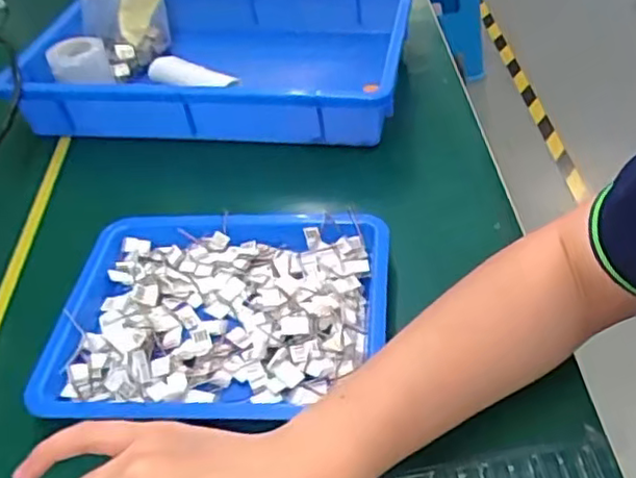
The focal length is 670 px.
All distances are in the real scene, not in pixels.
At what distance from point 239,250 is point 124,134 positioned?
0.731ft

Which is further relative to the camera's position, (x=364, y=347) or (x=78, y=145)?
(x=78, y=145)

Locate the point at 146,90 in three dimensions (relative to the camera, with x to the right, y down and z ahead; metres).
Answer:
(-0.148, -0.129, 0.592)

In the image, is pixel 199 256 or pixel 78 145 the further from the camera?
pixel 78 145

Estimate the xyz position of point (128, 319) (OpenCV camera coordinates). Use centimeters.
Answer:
(-12.9, 5.5, 47.0)

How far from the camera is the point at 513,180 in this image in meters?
1.89

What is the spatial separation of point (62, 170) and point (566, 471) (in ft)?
1.64

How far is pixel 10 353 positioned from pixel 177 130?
0.24m

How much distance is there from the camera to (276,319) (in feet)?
1.47

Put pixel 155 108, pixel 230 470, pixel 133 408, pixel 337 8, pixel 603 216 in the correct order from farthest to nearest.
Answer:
pixel 337 8, pixel 155 108, pixel 133 408, pixel 603 216, pixel 230 470

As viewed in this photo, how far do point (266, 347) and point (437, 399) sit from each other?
0.427 ft

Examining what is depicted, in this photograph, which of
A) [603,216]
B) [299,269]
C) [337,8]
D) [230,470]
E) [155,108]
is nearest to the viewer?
[230,470]

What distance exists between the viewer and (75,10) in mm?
724

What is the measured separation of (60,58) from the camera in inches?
25.66

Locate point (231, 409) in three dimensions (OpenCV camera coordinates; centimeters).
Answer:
(-5.0, 9.9, 39.5)

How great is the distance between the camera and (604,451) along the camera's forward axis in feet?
1.23

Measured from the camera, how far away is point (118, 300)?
491mm

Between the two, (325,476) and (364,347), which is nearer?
(325,476)

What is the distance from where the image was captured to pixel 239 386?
42.6 centimetres

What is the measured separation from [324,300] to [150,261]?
0.14 metres

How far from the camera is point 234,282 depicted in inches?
18.82

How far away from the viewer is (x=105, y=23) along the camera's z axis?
738 mm

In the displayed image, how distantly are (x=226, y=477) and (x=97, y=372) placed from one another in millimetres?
176
